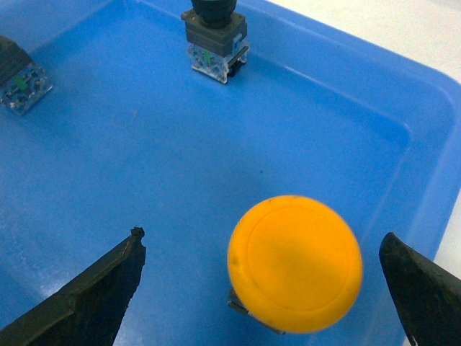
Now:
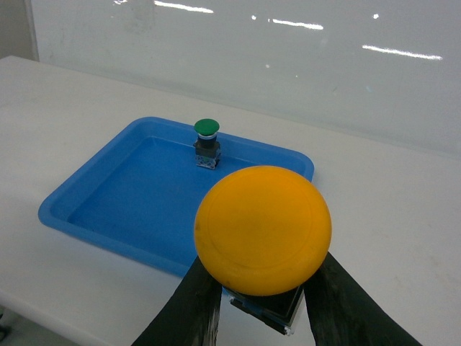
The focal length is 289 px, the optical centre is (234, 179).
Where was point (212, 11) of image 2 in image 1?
out of view
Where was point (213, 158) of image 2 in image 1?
[224, 58]
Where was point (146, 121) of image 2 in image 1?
out of view
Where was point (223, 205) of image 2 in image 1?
moved
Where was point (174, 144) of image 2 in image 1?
[167, 18]
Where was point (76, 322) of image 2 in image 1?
out of view
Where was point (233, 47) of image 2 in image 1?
out of view
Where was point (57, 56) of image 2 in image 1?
out of view
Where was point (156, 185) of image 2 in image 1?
[96, 100]
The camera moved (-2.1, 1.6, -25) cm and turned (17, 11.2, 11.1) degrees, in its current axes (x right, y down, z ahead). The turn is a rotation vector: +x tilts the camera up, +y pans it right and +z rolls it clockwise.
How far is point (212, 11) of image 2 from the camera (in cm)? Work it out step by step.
Same point in image 1: out of view, so can't triangulate
Estimated depth ≈ 57.0 cm
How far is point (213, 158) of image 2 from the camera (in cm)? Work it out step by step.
Same point in image 1: (224, 58)
Lens distortion: small
Corrected for the turn = (224, 58) rotated by (-17, -11.2, -11.1) degrees = (155, 157)
Disparity in x = 155 - 213 = -58 px
Pixels from centre = 155 - 234 = -79 px
Depth = (focal length * move right - pixels from centre * move ahead) / disparity = (289 * (-2.1) - (-79) * (-25)) / (-58) = (-606.9 - 1975) / (-58) = -2581.9 / (-58) = 44.5 cm
